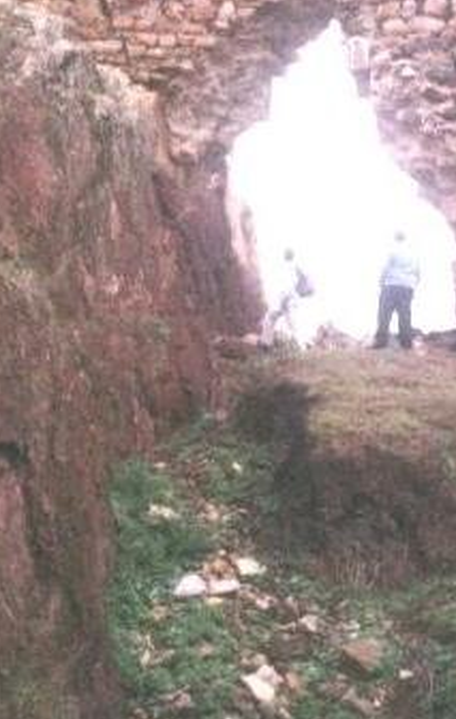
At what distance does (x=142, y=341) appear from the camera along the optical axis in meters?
8.53

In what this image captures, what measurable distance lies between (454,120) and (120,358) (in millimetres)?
3931

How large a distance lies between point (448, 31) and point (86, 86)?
3393mm

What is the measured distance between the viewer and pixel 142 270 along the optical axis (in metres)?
8.83

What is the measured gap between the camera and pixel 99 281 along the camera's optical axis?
818 cm

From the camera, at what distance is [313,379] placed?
843cm

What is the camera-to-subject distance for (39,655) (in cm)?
512

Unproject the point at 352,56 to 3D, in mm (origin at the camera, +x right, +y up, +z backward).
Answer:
(1004, 2450, -10946)

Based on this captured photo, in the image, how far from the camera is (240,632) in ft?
21.5

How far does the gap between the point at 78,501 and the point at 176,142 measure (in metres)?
4.80

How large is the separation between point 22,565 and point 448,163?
6.30 meters

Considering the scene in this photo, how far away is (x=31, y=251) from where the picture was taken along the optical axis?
7236mm

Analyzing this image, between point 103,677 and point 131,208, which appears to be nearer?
point 103,677

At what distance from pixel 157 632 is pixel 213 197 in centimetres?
478

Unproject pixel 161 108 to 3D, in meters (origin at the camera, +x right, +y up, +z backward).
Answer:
(-0.51, 1.93, -10.47)

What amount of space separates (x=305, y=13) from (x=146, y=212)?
280 cm

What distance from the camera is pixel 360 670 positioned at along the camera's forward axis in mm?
6308

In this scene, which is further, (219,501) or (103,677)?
(219,501)

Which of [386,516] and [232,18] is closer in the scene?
[386,516]

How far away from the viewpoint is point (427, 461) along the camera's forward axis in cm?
743

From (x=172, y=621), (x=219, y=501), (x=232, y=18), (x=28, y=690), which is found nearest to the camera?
(x=28, y=690)

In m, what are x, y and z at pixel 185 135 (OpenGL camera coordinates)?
(-0.33, 1.71, -10.44)

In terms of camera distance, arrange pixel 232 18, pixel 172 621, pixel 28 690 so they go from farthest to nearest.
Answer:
1. pixel 232 18
2. pixel 172 621
3. pixel 28 690
